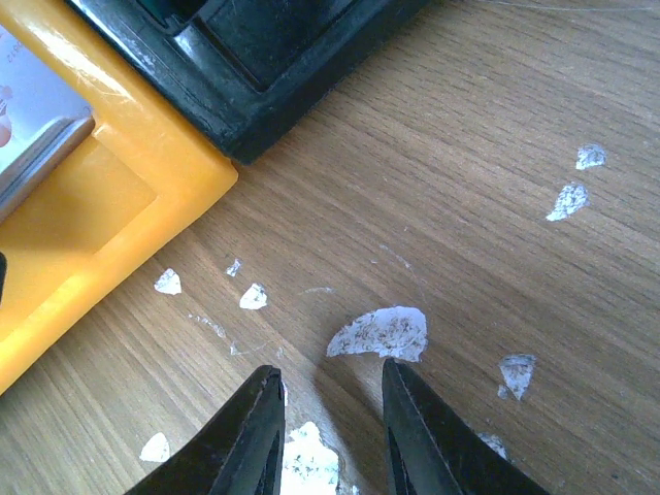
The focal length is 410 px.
Input: Estimate the distance from the camera to the point at (212, 45). Measure in cm.
Output: 8 cm
Input: Depth-wise, the point at (154, 375) or the point at (622, 223): which comes first?
Output: the point at (622, 223)
Input: Can you tell how far the point at (502, 316) is from the camera? Measure in cm.
Output: 9 cm
Input: What's the depth of the point at (416, 311) in this frame? Measure in cm.
Output: 10 cm
Input: At what distance from the camera does the point at (213, 17) appear? Measure in cm.
Output: 8 cm
